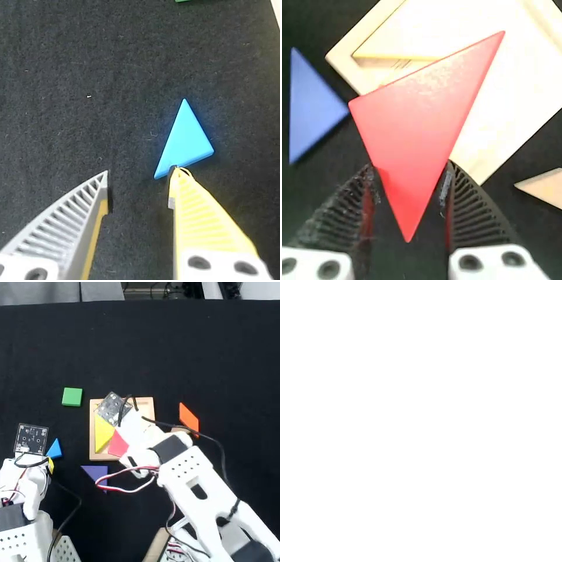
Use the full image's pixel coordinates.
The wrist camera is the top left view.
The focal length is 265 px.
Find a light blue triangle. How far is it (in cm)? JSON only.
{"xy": [183, 143], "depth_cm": 14.0}
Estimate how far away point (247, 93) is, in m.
0.14
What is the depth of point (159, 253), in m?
0.14
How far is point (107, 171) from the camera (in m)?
0.15
